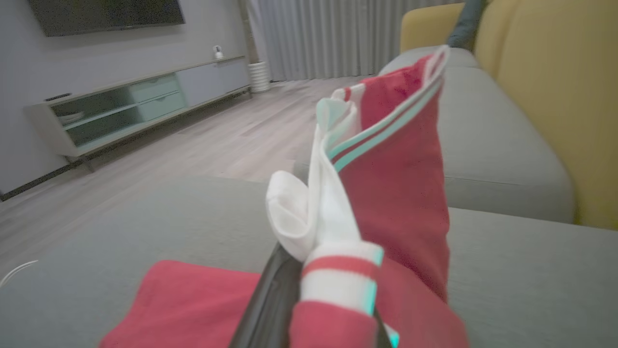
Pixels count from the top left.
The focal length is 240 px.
Distance of the spot at pixel [225, 158] from the lens?
A) 1.51 m
B) 0.92 m
C) 0.56 m
D) 2.48 m
A
Compute the depth of the spot at pixel [216, 16] in camera coordinates.
A) 2.75 m
B) 1.47 m
C) 0.78 m
A
depth from camera for the spot at pixel [550, 144]
A) 0.30 m
B) 0.52 m
C) 0.89 m
B
Distance from the spot at pixel [506, 222] to the spot at pixel [550, 144]?
A) 0.42 m
B) 0.29 m
C) 0.61 m
A
I want the one farther from the camera, the spot at pixel [506, 222] or the spot at pixel [181, 150].
A) the spot at pixel [181, 150]
B) the spot at pixel [506, 222]
A
Is the spot at pixel [298, 93] less than 5.1 m away from where the picture was taken?
A) No
B) Yes
B
Determine the distance from the spot at pixel [216, 16] to the spot at pixel [225, 158].
A) 2.32 m
B) 1.18 m
A
